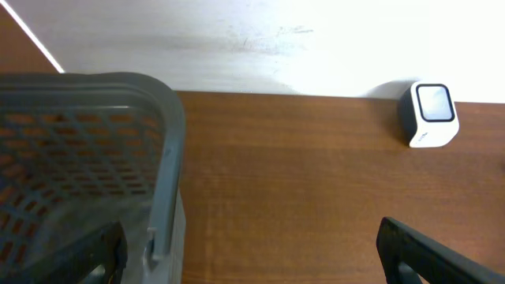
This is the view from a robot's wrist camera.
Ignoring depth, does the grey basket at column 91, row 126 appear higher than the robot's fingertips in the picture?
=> Yes
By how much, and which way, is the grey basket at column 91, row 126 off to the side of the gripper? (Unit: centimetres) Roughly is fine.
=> Left by 18 cm
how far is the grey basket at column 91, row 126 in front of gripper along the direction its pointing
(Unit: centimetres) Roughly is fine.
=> 19 cm
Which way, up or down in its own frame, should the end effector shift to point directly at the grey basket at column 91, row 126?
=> Down
